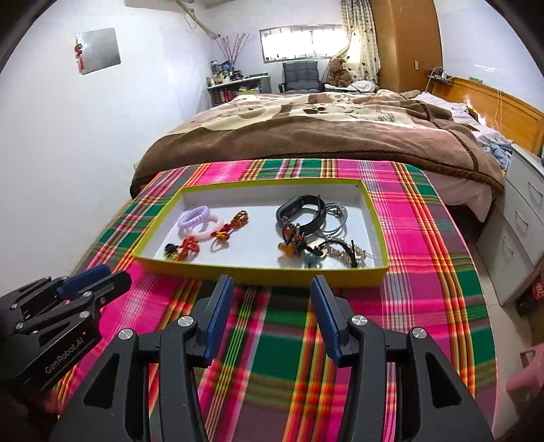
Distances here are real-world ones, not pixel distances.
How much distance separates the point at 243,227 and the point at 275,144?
0.514 meters

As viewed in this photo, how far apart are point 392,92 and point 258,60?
1.962 meters

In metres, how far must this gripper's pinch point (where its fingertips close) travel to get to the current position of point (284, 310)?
0.065

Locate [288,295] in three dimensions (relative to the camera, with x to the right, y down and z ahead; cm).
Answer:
(1.7, 6.4, 19.1)

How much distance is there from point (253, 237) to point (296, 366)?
156mm

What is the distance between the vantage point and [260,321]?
0.574 ft

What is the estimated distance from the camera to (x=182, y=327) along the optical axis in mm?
72

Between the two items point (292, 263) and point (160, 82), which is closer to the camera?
point (292, 263)

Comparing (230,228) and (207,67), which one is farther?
(207,67)

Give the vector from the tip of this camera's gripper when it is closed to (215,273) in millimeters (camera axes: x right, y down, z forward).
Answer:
(-56, 9, 70)

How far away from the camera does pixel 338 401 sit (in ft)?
0.363

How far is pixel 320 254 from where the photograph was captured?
0.206 m

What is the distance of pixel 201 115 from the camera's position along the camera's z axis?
3.425ft

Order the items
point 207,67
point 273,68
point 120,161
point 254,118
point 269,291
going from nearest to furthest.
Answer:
1. point 269,291
2. point 254,118
3. point 120,161
4. point 207,67
5. point 273,68

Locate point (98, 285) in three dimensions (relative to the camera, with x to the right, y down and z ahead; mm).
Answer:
(-124, 41, 109)

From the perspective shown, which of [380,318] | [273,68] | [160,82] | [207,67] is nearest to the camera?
[380,318]

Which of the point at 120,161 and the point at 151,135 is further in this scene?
the point at 151,135

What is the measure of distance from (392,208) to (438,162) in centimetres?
53.5

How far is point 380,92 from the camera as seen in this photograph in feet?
3.817

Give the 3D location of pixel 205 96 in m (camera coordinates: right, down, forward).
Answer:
(-0.819, -1.677, 2.180)

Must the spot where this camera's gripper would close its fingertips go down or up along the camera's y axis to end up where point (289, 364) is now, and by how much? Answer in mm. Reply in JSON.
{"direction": "down", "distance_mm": 73}

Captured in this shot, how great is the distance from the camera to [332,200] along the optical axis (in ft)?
0.930

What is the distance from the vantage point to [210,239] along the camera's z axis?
26.1 cm

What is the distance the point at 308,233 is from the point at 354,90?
8.200ft

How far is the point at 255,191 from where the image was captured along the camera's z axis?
30.3cm

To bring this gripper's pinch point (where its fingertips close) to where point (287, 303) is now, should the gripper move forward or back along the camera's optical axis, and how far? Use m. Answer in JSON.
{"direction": "forward", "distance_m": 0.056}

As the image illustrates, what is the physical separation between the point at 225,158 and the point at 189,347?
28.67 inches
